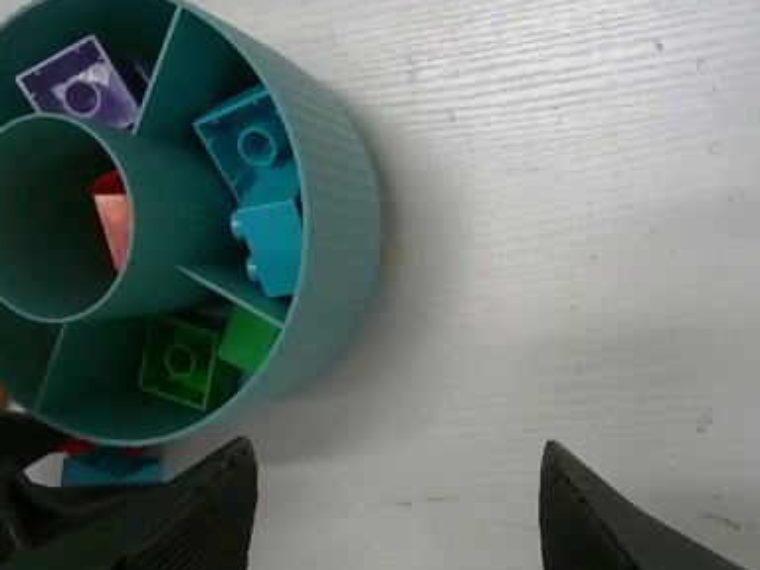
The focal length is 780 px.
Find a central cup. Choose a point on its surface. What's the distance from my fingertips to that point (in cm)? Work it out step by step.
Where the fingertips would meet: pixel (395, 458), depth ≈ 14.9 cm
Central cup: pixel (34, 226), depth ≈ 25.7 cm
Ahead = object depth − fingertip depth = 25.7 − 14.9 = 10.8 cm
Right of the fingertips ≈ -12.5 cm
Down from the fingertips ≈ -6.5 cm
Distance = √(ahead² + right² + down²) = √(10.8² + (-12.5)² + (-6.5)²) = 17.8 cm
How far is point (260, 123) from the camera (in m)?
0.259
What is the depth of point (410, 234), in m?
0.322
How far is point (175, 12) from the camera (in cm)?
25.7
